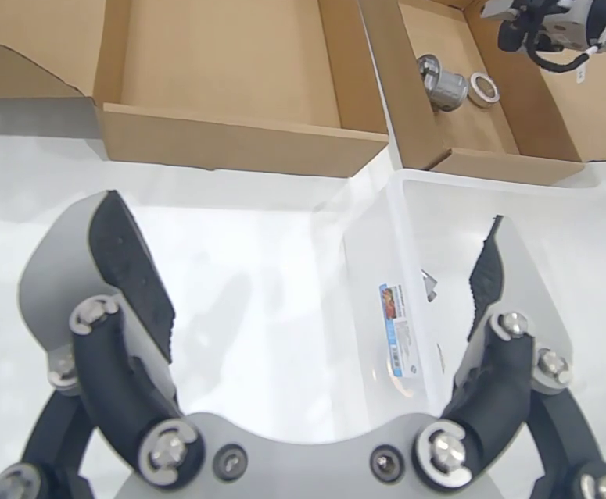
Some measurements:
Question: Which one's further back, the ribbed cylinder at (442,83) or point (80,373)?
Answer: The ribbed cylinder at (442,83) sits farther back.

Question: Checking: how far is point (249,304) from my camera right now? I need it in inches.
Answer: Estimated at 11.2 in.

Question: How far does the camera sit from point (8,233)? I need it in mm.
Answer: It's 236 mm away.

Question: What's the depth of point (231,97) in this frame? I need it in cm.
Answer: Estimated at 33.0 cm.

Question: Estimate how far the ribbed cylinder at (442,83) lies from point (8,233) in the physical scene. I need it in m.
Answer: 0.410 m

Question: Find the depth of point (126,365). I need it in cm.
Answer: Maybe 7.8 cm.

